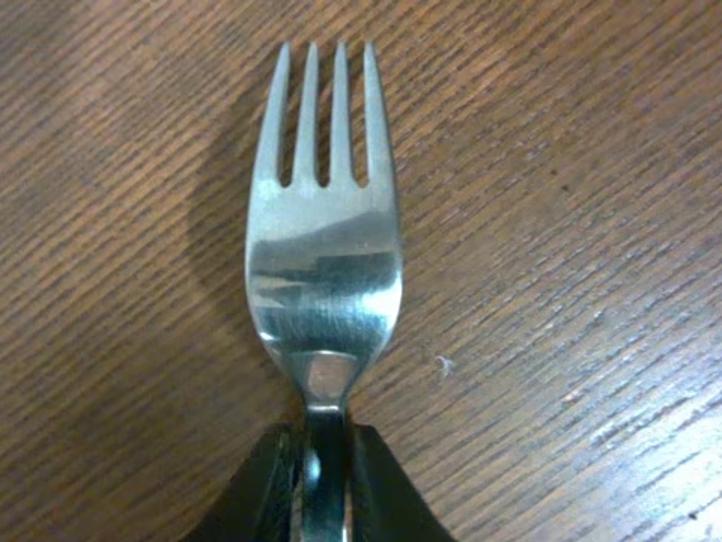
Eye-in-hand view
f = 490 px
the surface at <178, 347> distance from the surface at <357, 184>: 0.049 m
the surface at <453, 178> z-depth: 0.099 m
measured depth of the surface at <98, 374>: 0.096 m
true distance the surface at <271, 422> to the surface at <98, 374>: 0.037 m
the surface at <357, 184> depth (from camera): 0.094 m
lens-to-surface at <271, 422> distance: 0.097 m
